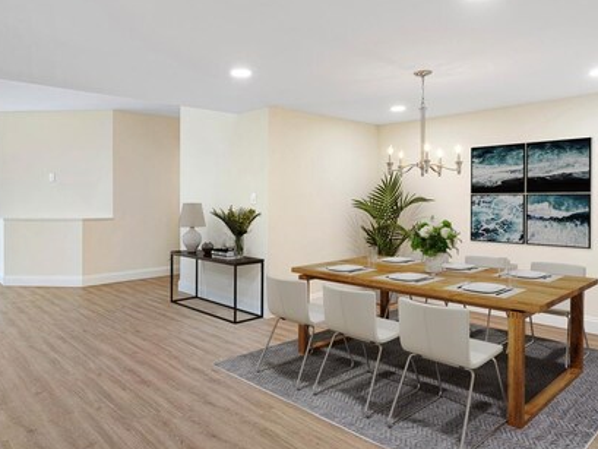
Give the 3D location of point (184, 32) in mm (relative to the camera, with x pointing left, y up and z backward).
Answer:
(739, 1237, -2667)

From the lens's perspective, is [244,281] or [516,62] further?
[244,281]

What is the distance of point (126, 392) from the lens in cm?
302

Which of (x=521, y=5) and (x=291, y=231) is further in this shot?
(x=291, y=231)

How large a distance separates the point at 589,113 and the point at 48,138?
7.21 metres

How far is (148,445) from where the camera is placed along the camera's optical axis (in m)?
2.41

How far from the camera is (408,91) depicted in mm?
4300

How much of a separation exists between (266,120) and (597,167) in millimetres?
3442

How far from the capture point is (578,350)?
369 cm

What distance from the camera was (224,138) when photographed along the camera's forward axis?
5470 mm

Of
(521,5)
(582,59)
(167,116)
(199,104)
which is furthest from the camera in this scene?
(167,116)

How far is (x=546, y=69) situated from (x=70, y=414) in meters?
4.38

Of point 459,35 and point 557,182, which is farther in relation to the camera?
point 557,182

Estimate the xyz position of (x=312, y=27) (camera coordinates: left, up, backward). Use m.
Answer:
(-0.08, 1.23, -2.65)

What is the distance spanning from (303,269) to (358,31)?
1.98m

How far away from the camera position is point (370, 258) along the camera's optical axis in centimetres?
402

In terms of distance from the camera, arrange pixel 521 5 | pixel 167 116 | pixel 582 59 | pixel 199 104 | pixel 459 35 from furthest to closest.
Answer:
pixel 167 116
pixel 199 104
pixel 582 59
pixel 459 35
pixel 521 5

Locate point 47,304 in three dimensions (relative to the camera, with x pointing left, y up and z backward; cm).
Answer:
(316, -100, -523)

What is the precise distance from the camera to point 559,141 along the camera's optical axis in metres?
4.84

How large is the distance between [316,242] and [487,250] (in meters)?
2.03

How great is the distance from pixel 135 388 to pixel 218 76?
8.48 ft

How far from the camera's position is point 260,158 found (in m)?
5.00

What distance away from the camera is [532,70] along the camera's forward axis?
3.72 m
